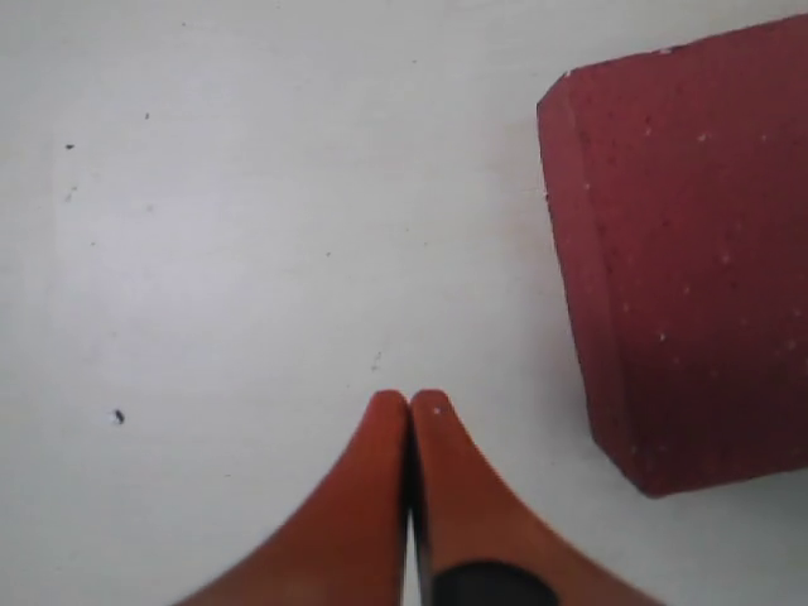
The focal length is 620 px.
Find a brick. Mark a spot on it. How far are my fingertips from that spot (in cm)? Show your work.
Where the fingertips would meet: pixel (410, 440), depth: about 12.0 cm
Brick: pixel (674, 148), depth: about 17.1 cm
Ahead = object depth - fingertip depth = 17.1 - 12.0 = 5.1 cm
Right of the fingertips: about 7.3 cm
Down from the fingertips: about -6.6 cm
Distance = sqrt(ahead^2 + right^2 + down^2) = sqrt(5.1^2 + 7.3^2 + (-6.6)^2) = 11.1 cm
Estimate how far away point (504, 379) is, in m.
0.226
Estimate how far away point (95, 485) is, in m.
0.231
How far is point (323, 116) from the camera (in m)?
0.221
